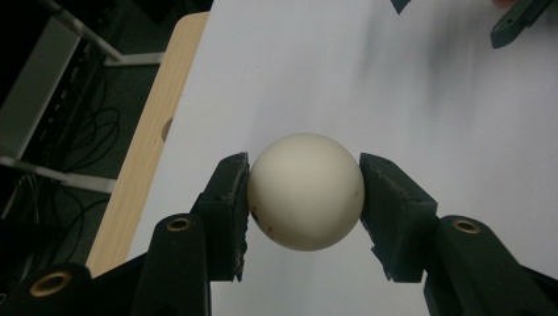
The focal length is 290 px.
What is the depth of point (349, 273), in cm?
29.3
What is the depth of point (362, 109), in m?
0.353
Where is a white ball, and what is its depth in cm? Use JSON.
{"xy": [304, 181], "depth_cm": 7.7}
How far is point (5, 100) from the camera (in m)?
1.321
